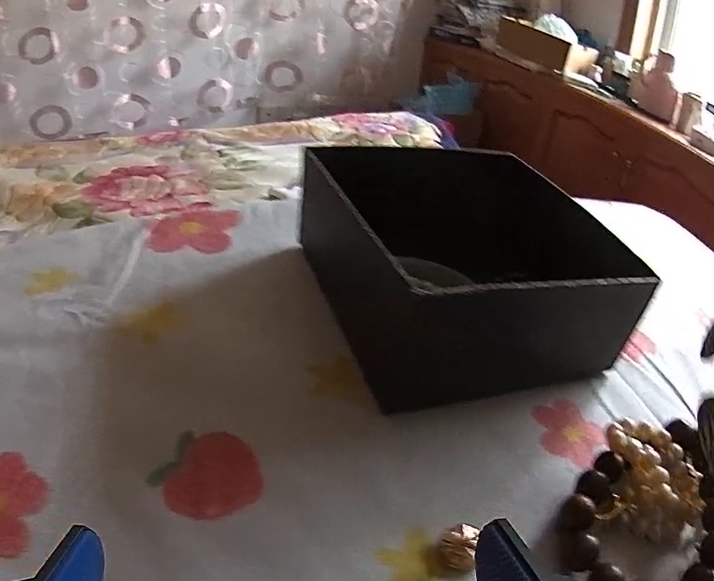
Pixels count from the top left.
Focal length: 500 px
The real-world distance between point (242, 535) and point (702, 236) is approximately 146.2 cm.
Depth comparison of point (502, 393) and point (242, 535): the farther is point (502, 393).
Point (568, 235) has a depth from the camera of 24.3 cm.
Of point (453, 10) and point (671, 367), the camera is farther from point (453, 10).
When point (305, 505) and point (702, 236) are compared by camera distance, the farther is point (702, 236).
